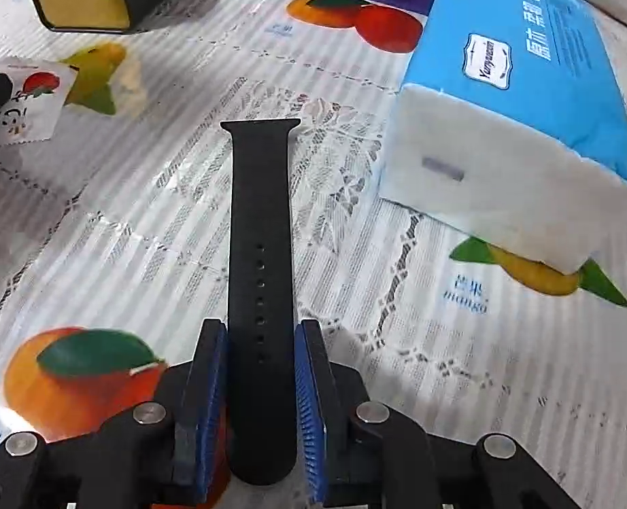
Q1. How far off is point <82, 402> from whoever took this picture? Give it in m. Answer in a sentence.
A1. Measured from the camera, point <82, 402> is 0.110 m away.

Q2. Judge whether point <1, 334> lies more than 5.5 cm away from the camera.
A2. Yes

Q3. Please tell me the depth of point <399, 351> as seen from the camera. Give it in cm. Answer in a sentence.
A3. Looking through the camera, point <399, 351> is about 12.8 cm away.

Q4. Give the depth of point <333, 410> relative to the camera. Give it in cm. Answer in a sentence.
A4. Along the camera's viewing axis, point <333, 410> is 8.1 cm out.

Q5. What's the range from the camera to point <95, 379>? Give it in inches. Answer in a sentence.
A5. Point <95, 379> lies at roughly 4.5 in from the camera.

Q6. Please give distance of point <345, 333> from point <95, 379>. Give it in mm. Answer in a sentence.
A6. Point <95, 379> lies at a distance from point <345, 333> of about 80 mm.

